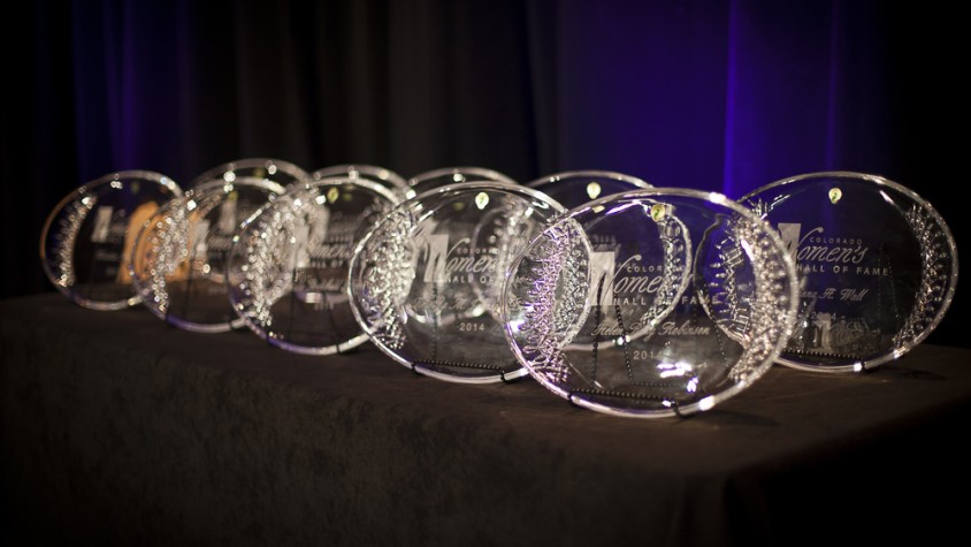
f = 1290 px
Report the depth value at the surface at (x=243, y=248). [feet] Format: JSON
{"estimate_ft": 5.4}
Is distance camera to the circular glass award near (x=651, y=303) smaller than 2 ft? Format: JSON
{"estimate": false}
Where along the depth axis is the surface at (x=205, y=392), counting from the camera (feet)? Format: JSON
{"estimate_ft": 4.9}
Give the depth of the surface at (x=797, y=96) relative to the camera. [feet] Format: JSON
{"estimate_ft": 5.5}
What depth does the camera see the surface at (x=724, y=108) at (feet)? Format: JSON
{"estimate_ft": 5.9}
Length of the straight line joining the surface at (x=205, y=392) and the circular glass award near (x=651, y=303) (feet)? Format: JSON
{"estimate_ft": 1.8}
The surface at (x=797, y=96) and the surface at (x=243, y=248): distance (feet)? Format: JSON
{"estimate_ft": 2.5}
